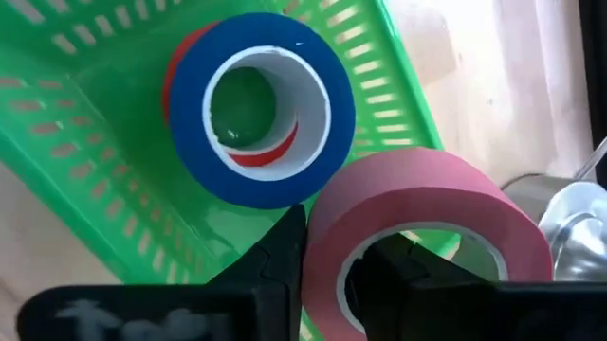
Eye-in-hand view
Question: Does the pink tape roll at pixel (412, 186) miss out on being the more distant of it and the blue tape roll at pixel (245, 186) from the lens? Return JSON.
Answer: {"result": "yes"}

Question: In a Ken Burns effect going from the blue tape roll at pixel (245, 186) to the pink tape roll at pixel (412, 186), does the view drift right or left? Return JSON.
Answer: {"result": "right"}

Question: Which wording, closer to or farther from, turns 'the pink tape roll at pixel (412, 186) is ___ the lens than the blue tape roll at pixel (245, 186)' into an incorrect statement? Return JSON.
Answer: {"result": "farther from"}

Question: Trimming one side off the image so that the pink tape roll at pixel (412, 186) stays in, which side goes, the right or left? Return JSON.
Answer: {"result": "left"}

